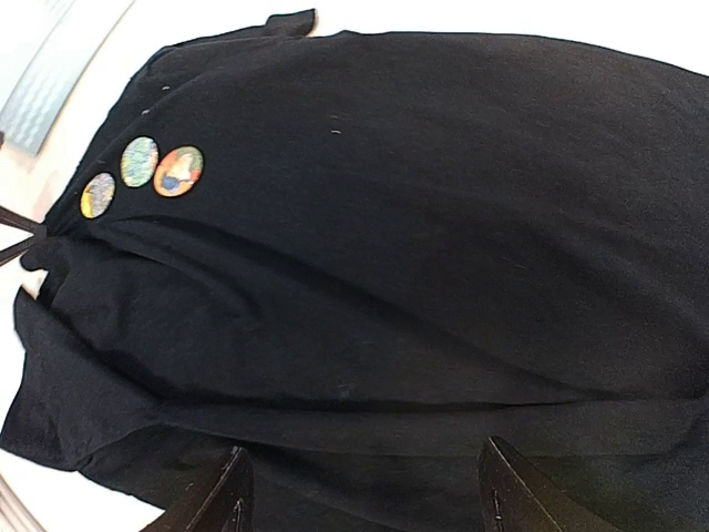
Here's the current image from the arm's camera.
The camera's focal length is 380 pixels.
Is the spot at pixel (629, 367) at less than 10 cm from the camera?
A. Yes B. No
B. No
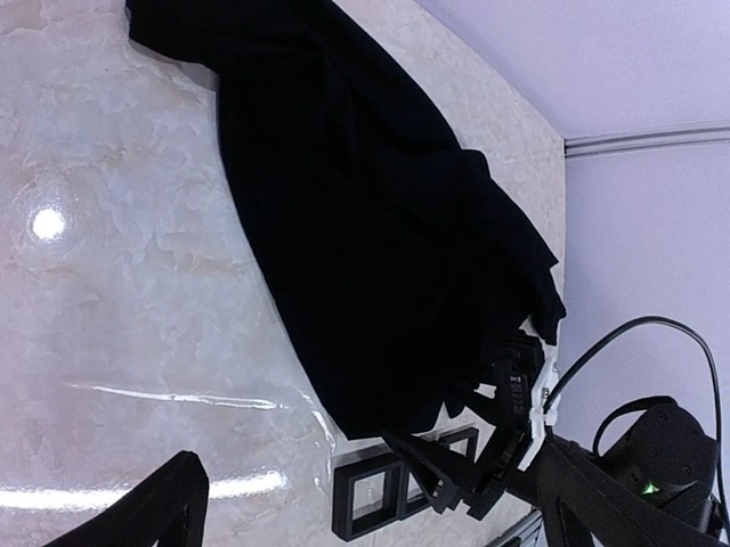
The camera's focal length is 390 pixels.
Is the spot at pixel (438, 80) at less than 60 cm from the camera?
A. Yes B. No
A. Yes
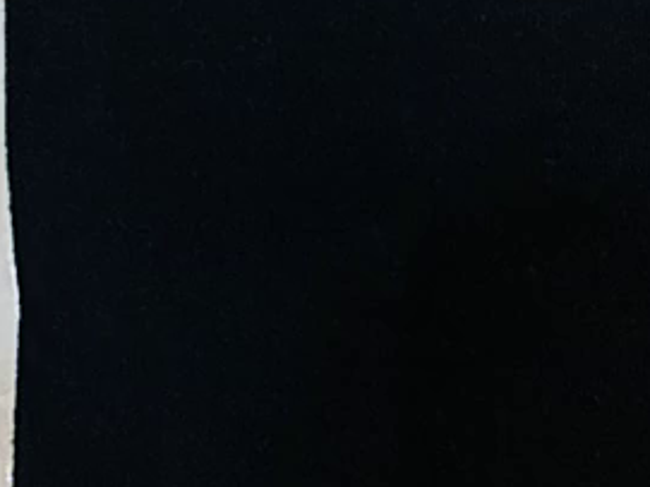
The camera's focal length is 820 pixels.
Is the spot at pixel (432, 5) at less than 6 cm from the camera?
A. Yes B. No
B. No
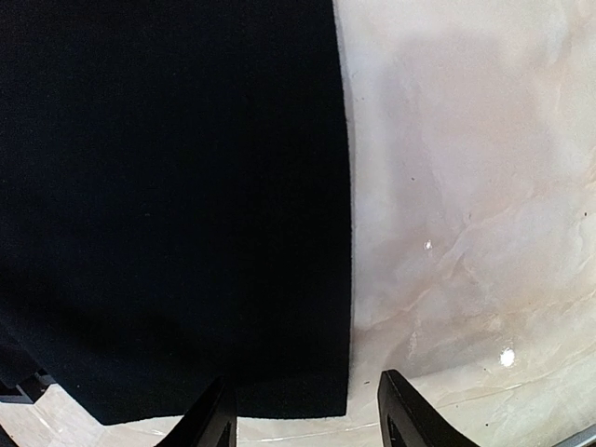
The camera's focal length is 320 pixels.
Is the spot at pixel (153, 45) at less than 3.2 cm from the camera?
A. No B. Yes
A. No
